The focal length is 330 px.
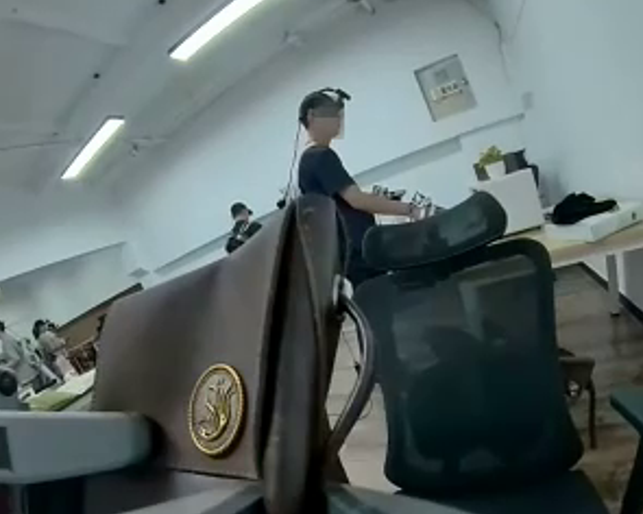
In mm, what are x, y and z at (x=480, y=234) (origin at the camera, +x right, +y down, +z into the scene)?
(375, -63, 756)

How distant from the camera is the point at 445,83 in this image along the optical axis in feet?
9.768

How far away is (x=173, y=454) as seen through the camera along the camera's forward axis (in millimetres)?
112

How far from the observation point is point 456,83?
294.1 cm

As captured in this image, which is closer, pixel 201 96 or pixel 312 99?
pixel 312 99

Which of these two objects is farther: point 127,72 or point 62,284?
point 62,284

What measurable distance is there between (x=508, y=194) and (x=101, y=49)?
3.351 metres

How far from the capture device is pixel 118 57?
263.1cm

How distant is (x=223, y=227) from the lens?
162.33 inches

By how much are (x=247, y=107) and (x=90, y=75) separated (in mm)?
1683

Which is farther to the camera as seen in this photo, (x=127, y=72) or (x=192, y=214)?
(x=192, y=214)

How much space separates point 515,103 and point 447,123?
644 millimetres

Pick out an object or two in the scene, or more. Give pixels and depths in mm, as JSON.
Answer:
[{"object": "bag", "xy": [219, 373], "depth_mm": 115}, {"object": "chair", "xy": [482, 373], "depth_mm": 709}]

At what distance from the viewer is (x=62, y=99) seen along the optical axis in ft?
8.887

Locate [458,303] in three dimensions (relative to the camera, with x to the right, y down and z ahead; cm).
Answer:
(35.0, 11.0, 80.5)

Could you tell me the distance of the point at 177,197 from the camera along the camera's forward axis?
428.1 centimetres

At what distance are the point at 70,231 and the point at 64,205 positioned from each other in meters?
0.388

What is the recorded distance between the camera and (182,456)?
110 mm
